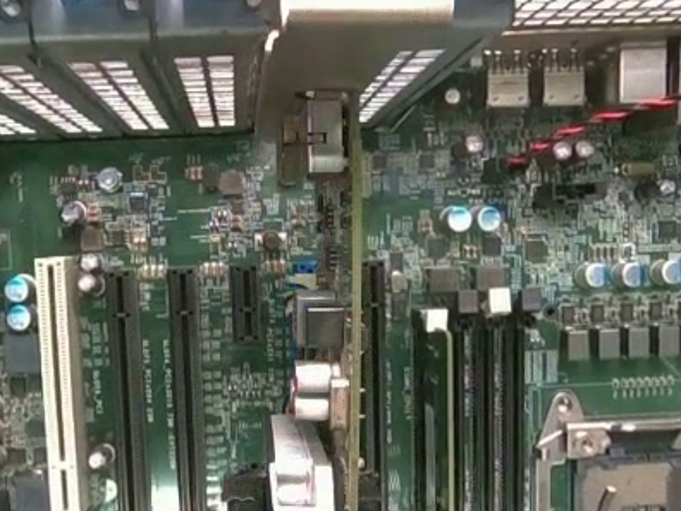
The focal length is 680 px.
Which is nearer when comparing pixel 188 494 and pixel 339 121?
pixel 339 121

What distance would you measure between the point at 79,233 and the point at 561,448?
180mm

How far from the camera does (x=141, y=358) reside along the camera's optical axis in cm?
22.0

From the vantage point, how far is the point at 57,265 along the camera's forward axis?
0.203 meters

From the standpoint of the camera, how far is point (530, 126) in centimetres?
23.7

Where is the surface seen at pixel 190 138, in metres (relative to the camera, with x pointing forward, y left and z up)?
(0.221, 0.050, 0.039)

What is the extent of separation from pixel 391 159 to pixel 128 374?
11.3 cm

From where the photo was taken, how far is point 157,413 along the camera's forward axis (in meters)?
0.221

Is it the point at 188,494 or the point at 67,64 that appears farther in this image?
the point at 188,494

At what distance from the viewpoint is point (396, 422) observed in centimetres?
23.3

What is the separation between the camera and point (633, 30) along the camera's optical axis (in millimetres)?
204

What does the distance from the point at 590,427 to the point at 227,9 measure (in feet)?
0.624

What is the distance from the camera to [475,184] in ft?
0.773

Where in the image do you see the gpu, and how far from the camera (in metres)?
(349, 389), 0.133 metres

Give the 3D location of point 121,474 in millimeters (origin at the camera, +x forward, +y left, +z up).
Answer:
(217, 74, -73)

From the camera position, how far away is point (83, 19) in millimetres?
112

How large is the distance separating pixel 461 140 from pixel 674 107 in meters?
0.061

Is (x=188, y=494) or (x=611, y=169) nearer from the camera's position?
(x=188, y=494)

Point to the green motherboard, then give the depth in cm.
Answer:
(212,214), 22.3 cm
